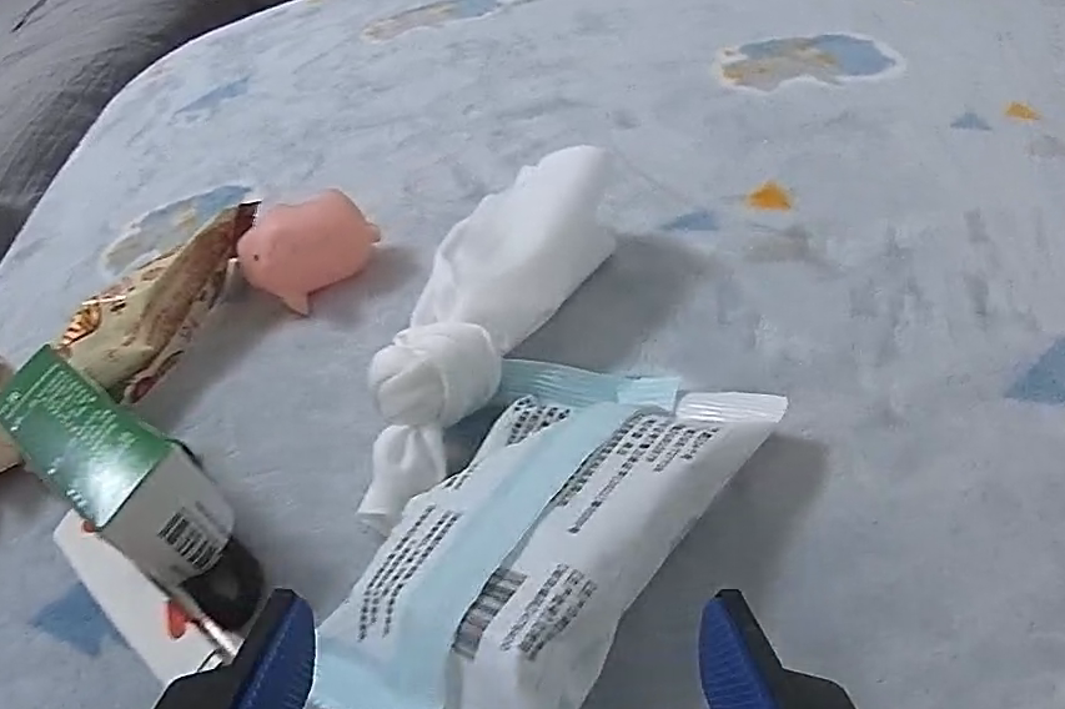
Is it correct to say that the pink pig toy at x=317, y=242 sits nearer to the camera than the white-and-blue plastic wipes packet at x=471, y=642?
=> no
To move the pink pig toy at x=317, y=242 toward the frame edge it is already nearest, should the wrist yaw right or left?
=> right
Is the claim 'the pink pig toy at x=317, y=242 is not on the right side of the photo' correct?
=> yes
